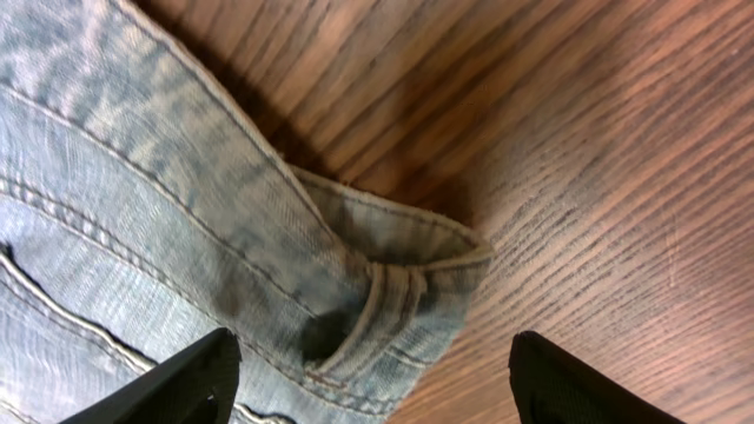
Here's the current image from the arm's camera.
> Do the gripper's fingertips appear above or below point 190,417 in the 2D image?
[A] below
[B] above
[B]
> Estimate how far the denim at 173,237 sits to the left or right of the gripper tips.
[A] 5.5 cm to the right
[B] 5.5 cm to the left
[B]
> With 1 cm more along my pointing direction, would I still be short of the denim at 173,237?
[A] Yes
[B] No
[A]
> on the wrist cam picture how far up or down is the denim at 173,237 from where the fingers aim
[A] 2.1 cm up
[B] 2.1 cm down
[A]
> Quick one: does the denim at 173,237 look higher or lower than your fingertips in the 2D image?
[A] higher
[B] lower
[A]
